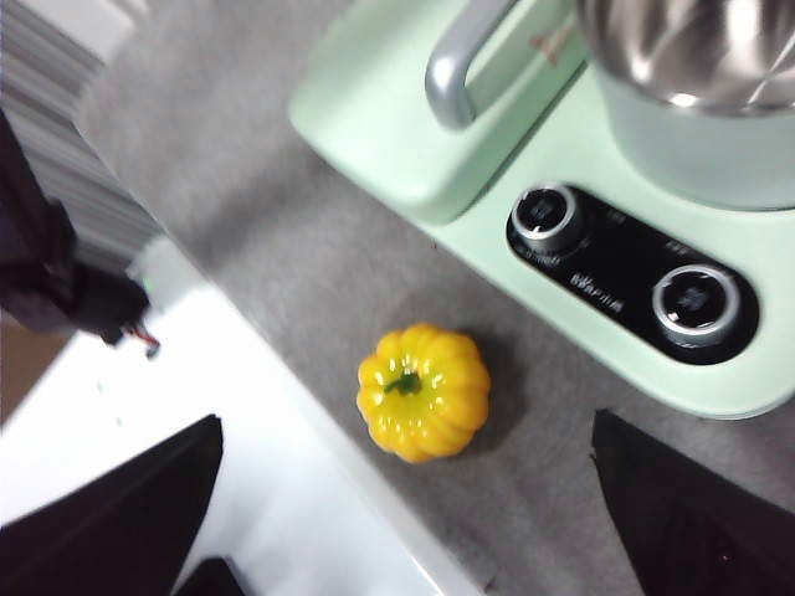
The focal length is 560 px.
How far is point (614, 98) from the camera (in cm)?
25.7
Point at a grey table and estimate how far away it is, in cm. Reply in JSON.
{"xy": [312, 286], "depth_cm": 45.1}
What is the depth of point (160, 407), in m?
0.488
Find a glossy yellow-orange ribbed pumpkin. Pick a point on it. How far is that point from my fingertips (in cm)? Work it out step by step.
Where the fingertips would meet: pixel (412, 430), depth ≈ 12.3 cm
Glossy yellow-orange ribbed pumpkin: pixel (424, 392), depth ≈ 31.8 cm
Ahead = object depth - fingertip depth = 31.8 - 12.3 = 19.5 cm
Right of the fingertips ≈ 0.8 cm
Down from the fingertips ≈ 2.5 cm
Distance = √(ahead² + right² + down²) = √(19.5² + 0.8² + 2.5²) = 19.7 cm
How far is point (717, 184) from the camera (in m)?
0.252
